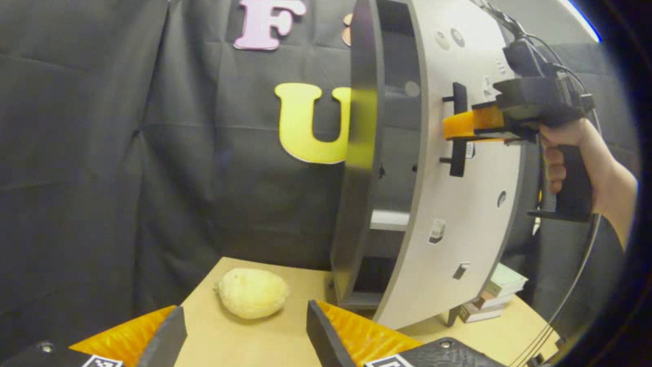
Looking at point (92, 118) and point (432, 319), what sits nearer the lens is point (92, 118).
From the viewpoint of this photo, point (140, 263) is 790 millimeters away.
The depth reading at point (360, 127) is 641 millimeters.
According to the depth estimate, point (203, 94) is 823 millimeters from the camera.
